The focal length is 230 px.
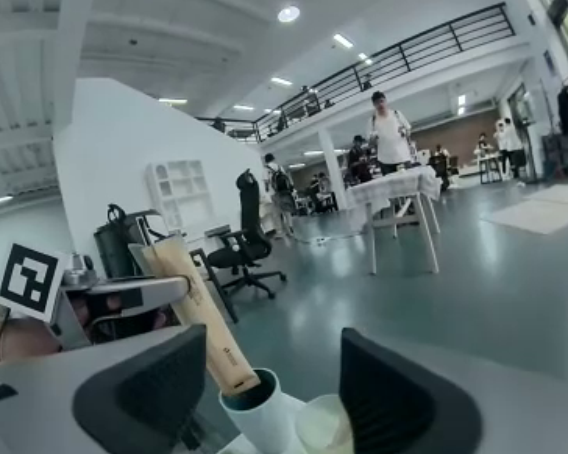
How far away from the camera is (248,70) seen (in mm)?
6945

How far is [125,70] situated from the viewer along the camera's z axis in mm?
5463

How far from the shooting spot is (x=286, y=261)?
3011 mm

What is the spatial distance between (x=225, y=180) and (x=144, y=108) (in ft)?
6.730

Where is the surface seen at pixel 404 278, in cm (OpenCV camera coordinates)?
(89.2, 38.2, 163.3)

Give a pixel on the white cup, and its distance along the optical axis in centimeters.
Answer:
[261,422], 23.9 centimeters

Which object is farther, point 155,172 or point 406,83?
point 406,83

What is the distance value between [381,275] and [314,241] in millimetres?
1964

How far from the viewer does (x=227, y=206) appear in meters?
4.562

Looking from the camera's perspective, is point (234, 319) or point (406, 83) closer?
point (234, 319)

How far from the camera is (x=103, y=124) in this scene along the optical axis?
9.263 ft

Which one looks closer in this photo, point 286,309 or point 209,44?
point 286,309

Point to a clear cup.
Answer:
(325,434)

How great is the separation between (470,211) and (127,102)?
5559 mm

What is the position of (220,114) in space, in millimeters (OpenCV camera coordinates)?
(-2564, -4618, 8872)

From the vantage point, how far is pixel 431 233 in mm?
2445

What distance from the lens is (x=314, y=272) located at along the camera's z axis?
232.2cm

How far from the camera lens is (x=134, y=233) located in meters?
2.171

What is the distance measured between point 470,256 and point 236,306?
6.372 feet
